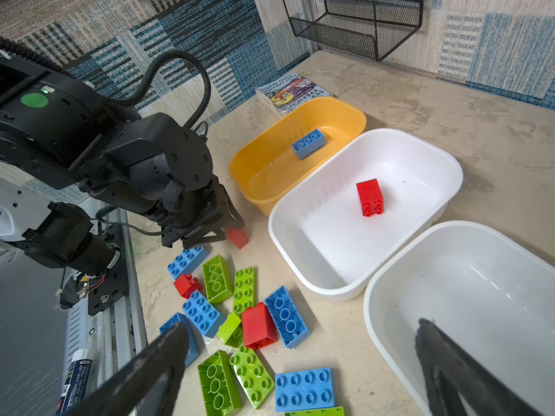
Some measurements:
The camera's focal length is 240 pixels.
To avoid the red lego at [261, 334], the gripper should sidestep right.
The white container at [334, 244] is the target; the vertical direction the red lego at [261, 334] needs to travel in the image is up.
To line up with the white container at [334, 244], the gripper should sidestep right.
